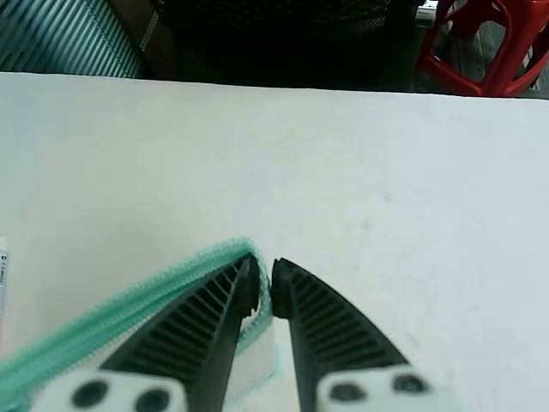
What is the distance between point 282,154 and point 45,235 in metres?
0.23

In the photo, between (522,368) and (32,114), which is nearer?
(522,368)

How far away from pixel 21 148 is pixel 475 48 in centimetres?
135.3

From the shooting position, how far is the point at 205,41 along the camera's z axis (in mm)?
703

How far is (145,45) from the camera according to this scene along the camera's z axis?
117.9 centimetres

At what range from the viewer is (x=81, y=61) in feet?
3.30

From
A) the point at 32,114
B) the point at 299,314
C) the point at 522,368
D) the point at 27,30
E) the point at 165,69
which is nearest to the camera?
the point at 299,314

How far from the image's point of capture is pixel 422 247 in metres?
0.34

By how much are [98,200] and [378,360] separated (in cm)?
34.9

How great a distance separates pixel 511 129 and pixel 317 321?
36.9 cm

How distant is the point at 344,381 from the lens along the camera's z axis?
0.08 m

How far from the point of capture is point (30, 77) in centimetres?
43.8

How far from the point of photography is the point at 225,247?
0.35 metres

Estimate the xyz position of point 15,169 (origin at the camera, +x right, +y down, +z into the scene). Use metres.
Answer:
(-0.269, -0.037, 0.389)

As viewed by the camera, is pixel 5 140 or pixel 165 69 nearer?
pixel 5 140

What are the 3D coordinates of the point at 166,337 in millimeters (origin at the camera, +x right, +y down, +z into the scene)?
(-30, 33, 98)

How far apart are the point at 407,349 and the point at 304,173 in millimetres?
177

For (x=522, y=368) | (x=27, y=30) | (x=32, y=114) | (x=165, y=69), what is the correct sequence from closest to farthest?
1. (x=522, y=368)
2. (x=32, y=114)
3. (x=27, y=30)
4. (x=165, y=69)

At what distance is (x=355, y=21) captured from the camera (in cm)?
64.1

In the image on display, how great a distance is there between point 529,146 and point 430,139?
0.308ft

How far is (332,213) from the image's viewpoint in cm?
35.5

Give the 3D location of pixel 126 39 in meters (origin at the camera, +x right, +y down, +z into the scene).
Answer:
(-0.458, -0.483, 1.128)

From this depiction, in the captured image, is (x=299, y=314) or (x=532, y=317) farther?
(x=532, y=317)
